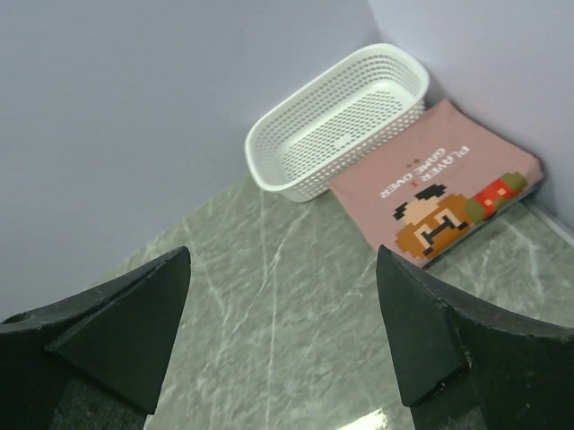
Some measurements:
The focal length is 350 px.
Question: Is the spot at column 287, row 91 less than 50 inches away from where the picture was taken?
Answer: Yep

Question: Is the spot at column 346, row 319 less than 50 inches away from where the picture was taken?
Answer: Yep

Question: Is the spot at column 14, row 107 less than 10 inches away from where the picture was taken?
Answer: Nope

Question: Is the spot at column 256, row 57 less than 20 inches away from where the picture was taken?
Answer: Nope

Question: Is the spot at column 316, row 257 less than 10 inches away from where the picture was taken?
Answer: Nope

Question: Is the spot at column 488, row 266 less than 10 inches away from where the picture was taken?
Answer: Nope

